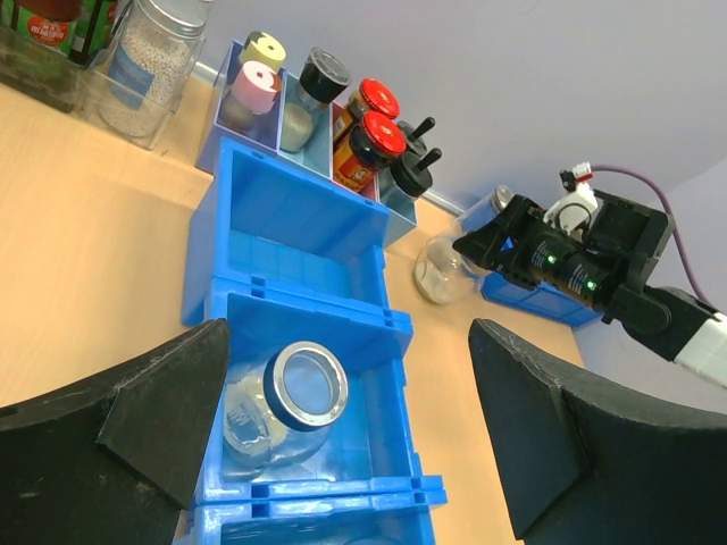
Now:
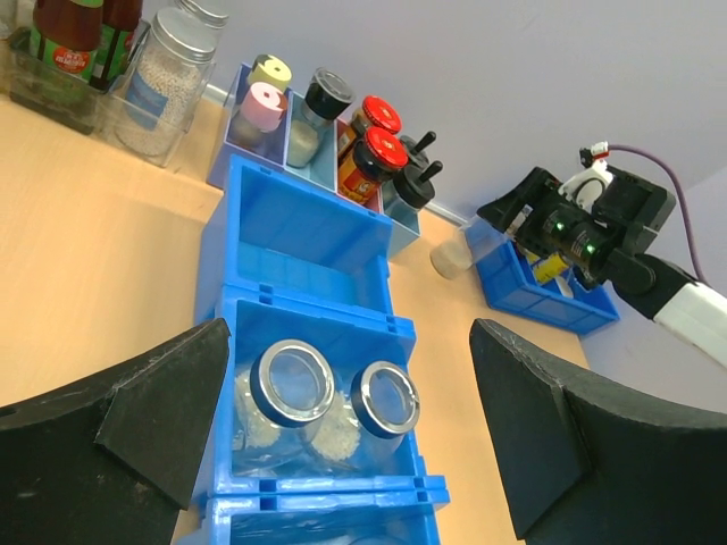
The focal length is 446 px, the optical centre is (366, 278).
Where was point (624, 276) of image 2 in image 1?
moved
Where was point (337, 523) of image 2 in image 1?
[331, 524]
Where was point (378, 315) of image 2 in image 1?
[375, 308]
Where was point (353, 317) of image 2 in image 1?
[349, 311]
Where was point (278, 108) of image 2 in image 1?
[272, 89]
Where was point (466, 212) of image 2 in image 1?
[464, 202]
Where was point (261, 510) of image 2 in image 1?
[253, 517]
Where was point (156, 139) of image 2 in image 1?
[141, 119]
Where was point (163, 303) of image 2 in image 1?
[149, 294]
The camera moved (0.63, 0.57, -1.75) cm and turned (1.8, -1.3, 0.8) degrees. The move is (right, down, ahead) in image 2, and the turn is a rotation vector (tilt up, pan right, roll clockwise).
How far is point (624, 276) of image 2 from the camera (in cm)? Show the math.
Match in image 1: it moved, so can't triangulate
Depth ~ 47.7 cm
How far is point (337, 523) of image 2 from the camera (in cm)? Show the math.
Match in image 1: (331, 524)
Lens distortion: small
With the camera's turn undone = (331, 524) rotated by (-1.8, 1.3, -0.8) degrees = (344, 543)
Disparity in y = 543 - 523 = 20 px
Pixels from centre = 543 - 278 = 265 px
Depth = (focal length * move down - pixels from centre * move ahead) / disparity = (446 * 0.57 - 265 * (-1.75)) / 20 = (254.22 - (-463.75)) / 20 = 717.97 / 20 = 35.9 cm
